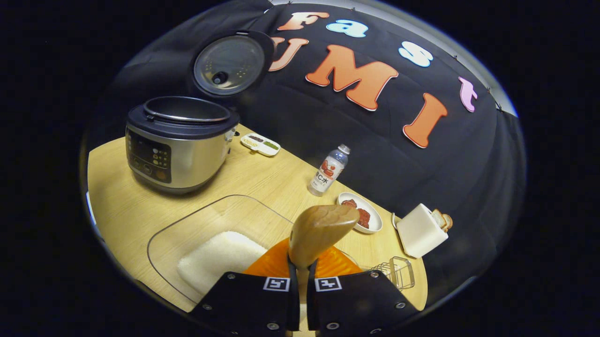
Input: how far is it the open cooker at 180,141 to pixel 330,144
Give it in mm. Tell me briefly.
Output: The open cooker at 180,141 and pixel 330,144 sit about 608mm from each other.
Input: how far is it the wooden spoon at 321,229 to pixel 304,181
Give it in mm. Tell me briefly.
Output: The wooden spoon at 321,229 and pixel 304,181 sit about 453mm from each other.
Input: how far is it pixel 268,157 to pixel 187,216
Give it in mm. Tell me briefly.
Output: Pixel 268,157 and pixel 187,216 sit about 404mm from each other.
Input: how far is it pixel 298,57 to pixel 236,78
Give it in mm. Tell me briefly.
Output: Pixel 298,57 and pixel 236,78 sit about 465mm from each other.
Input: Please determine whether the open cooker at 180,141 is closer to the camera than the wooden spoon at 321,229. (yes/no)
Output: No
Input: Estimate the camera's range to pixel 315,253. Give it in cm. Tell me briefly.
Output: Measured from the camera, pixel 315,253 is 8.3cm away.
